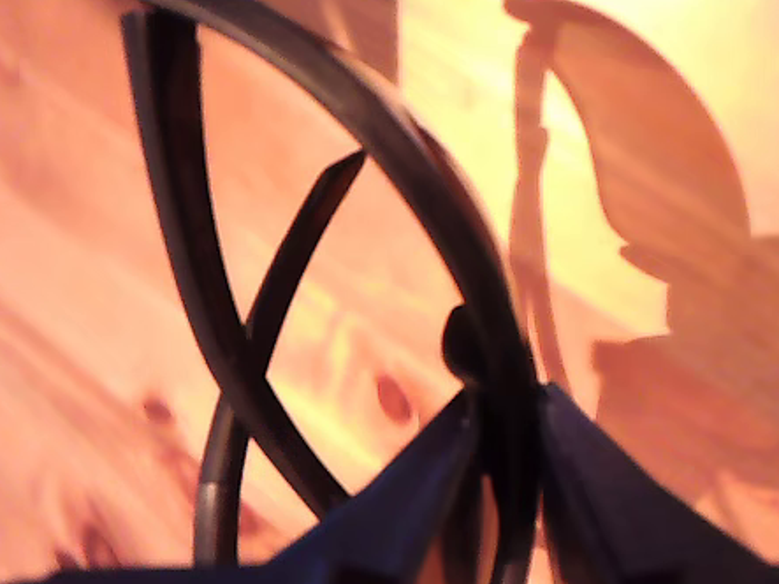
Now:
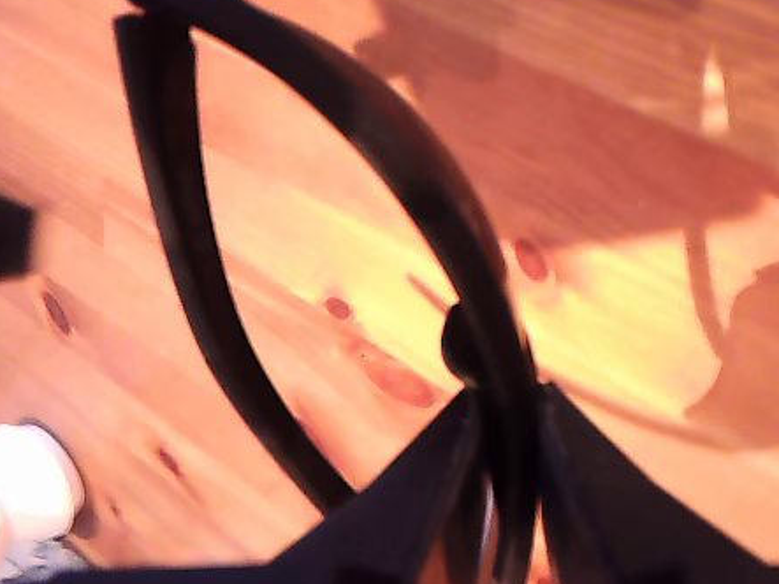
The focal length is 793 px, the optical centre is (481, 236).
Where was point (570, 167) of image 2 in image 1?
[446, 312]
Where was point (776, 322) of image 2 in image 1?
hidden
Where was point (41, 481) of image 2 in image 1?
out of view
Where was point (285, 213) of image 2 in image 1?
[108, 298]
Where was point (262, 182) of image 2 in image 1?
[85, 257]
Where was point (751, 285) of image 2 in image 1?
hidden
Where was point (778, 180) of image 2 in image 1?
[663, 369]
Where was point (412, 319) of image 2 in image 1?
hidden
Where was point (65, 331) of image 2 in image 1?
out of view
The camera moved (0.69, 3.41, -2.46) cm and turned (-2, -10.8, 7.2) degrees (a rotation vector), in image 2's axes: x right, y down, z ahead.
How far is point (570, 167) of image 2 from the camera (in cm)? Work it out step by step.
Same point in image 1: (446, 312)
Lens distortion: small
Without the rotation = (446, 312) rotated by (2, 10.8, -7.2) degrees = (604, 279)
Disparity in y = 279 - 167 = 112 px
Pixels from centre = 279 - 236 = 43 px
Depth = (focal length * move down - pixels from centre * move ahead) / disparity = (793 * 3.41 - 43 * (-2.46)) / 112 = (2704.13 - (-105.78)) / 112 = 2809.91 / 112 = 25.1 cm
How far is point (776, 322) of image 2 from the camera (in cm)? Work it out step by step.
Same point in image 1: hidden, so can't triangulate
Depth by eye: about 23.4 cm
